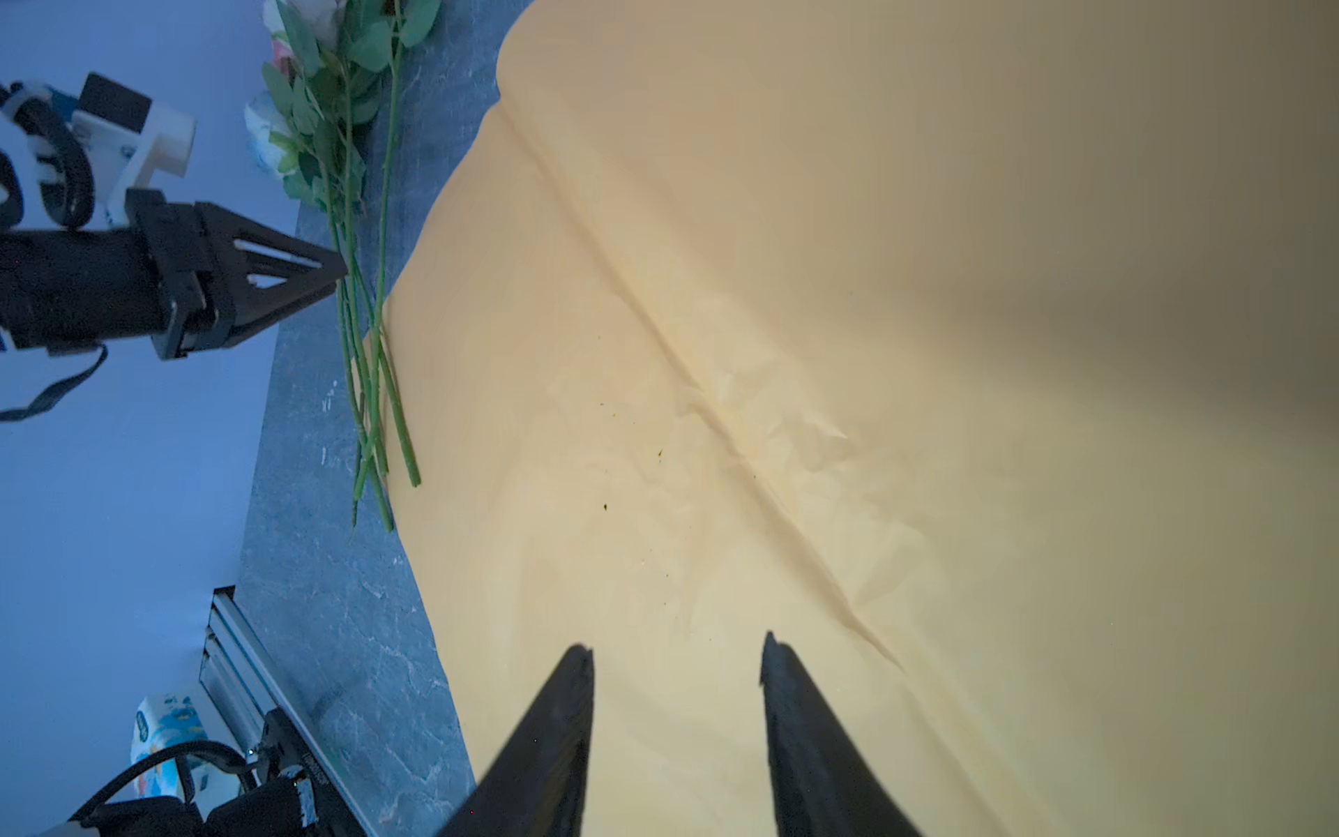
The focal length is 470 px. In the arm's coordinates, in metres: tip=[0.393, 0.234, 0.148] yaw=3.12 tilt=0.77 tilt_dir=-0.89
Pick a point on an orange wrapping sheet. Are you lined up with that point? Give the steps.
Orange wrapping sheet: pixel (862, 300)
Spot straight below the gripper: (830, 549)
Error right in the picture ≈ 0.017 m
Error up in the picture ≈ 0.103 m
Picture right, in the arm's axes = (cos(yaw), sin(yaw)) = (cos(3.12), sin(3.12)) = (-1.000, 0.022)
Picture up, in the arm's axes = (-sin(yaw), cos(yaw)) = (-0.022, -1.000)
Move = error right · picture right + error up · picture up = 0.017 · (-1.000, 0.022) + 0.103 · (-0.022, -1.000) = (-0.019, -0.103) m
Target = tip + move = (0.393, 0.234) + (-0.019, -0.103) = (0.374, 0.131) m
Length of the move = √((-0.019)² + (-0.103)²) = 0.105 m
Lined up (within 0.02 m)? 0.105 ≥ 0.02, so no
